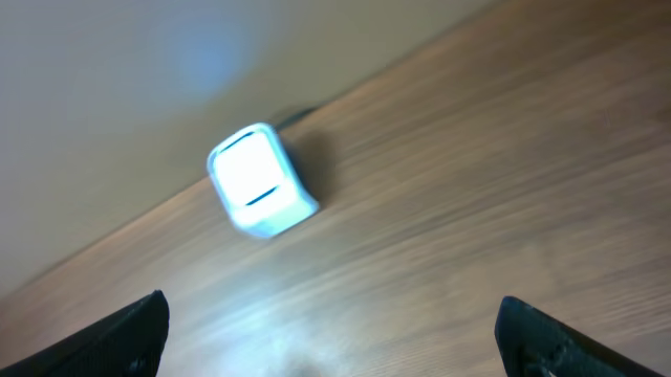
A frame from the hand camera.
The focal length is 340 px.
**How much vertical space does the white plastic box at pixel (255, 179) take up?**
About 8.8cm.

